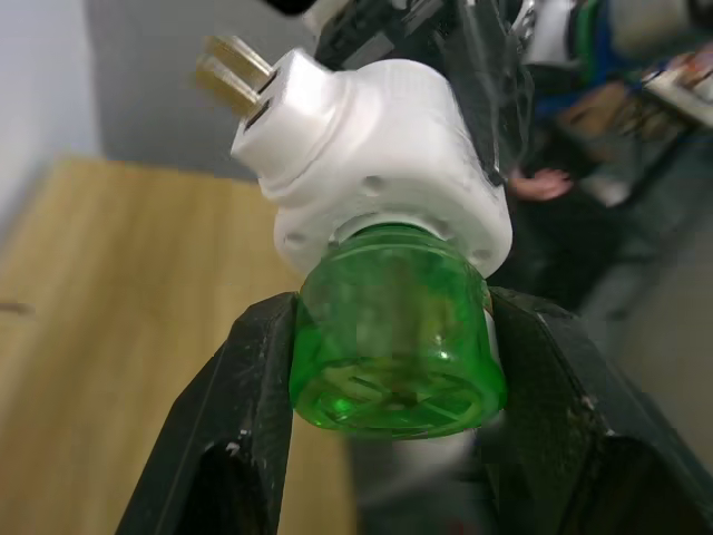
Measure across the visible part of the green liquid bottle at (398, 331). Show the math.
Actual size: about 3.6 cm
Endpoints: (294, 331), (488, 331)
Apparent size = 488 - 294 = 194 px
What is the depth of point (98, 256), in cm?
39.9
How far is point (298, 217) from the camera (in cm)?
10.2
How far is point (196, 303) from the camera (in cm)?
38.5
